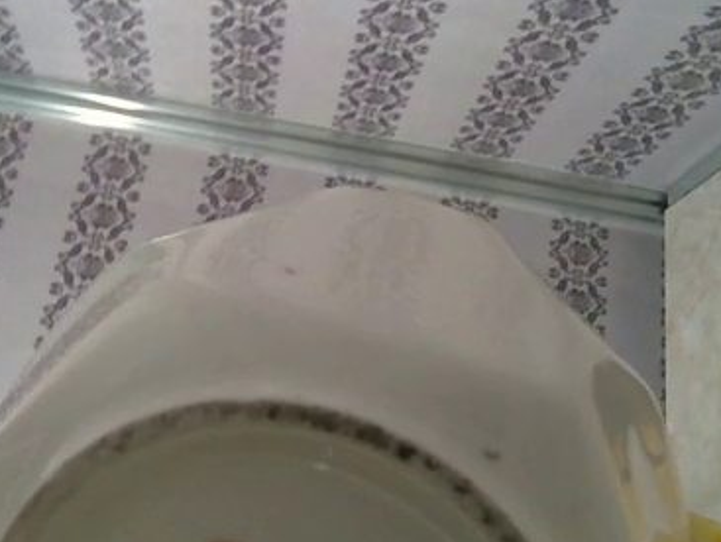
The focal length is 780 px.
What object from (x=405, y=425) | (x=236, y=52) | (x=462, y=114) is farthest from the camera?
(x=462, y=114)

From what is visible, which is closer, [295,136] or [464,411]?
[464,411]

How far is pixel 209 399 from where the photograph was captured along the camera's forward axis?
6.0 cm

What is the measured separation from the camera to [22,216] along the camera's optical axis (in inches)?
31.70

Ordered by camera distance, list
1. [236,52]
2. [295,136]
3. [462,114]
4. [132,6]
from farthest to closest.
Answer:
[295,136], [462,114], [236,52], [132,6]

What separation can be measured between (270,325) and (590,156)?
2.789ft

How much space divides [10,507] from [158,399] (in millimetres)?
16

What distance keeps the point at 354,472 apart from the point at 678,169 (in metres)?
0.888

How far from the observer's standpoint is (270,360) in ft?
0.207

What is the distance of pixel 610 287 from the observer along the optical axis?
906 millimetres

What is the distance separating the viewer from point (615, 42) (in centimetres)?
68.5

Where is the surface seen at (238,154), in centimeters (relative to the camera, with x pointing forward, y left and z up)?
(87.4, 13.9, 13.3)

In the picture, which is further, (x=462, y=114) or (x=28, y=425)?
(x=462, y=114)

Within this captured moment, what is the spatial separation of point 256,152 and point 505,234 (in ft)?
0.986

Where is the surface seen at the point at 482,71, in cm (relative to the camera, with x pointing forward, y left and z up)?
(74.8, -11.5, 19.0)

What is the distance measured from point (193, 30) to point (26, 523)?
0.728m

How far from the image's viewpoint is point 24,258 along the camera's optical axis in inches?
31.18

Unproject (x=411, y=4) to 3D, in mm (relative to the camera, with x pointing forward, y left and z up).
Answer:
(669, -43, 229)

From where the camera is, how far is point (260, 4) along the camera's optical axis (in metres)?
0.689

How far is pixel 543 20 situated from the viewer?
67.0cm

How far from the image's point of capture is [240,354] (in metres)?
0.064

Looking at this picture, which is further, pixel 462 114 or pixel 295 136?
pixel 295 136
